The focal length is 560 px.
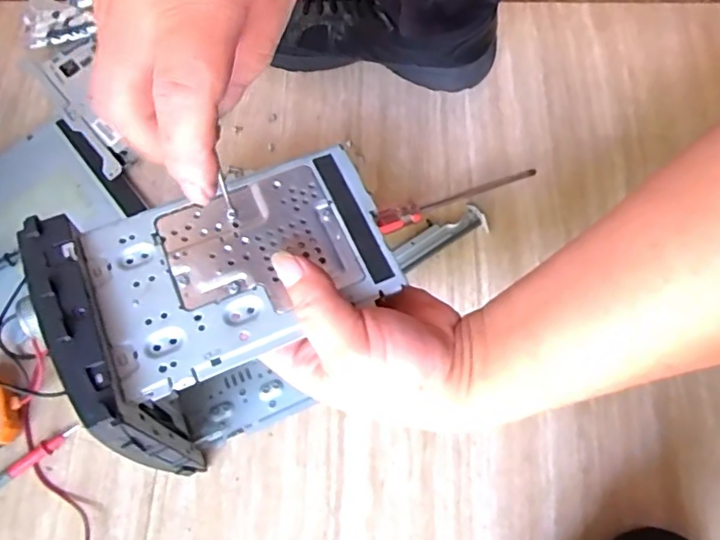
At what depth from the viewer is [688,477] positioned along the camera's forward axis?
442 millimetres

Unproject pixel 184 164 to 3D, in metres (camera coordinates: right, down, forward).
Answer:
(-0.062, -0.037, 0.196)

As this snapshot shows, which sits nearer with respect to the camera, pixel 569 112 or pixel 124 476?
pixel 124 476

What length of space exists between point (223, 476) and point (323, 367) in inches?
8.27

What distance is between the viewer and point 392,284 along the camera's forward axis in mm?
295

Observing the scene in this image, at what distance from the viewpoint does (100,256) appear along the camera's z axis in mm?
290

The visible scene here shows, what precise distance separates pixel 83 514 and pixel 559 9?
64.0 centimetres

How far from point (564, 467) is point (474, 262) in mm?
174

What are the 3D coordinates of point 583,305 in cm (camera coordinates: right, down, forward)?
(9.5, 1.5, 24.6)

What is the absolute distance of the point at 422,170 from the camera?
20.79 inches

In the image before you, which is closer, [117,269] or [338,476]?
[117,269]

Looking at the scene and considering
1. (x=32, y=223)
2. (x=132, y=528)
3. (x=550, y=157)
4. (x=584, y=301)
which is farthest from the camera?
(x=550, y=157)

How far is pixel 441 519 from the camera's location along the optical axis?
429 mm

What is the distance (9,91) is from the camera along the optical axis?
56.2 cm

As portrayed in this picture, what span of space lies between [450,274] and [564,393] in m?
0.241

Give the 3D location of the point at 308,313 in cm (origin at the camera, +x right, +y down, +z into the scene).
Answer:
(-2.5, 2.1, 27.1)

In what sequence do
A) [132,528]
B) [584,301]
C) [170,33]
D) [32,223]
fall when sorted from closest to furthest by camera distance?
[170,33], [584,301], [32,223], [132,528]

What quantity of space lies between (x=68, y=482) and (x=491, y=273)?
0.378 m

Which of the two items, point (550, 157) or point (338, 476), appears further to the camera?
point (550, 157)

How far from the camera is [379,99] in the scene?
55.5 cm

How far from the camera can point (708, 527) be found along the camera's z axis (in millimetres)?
428

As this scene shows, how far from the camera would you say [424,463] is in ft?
1.450

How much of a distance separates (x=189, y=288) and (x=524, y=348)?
16.6cm
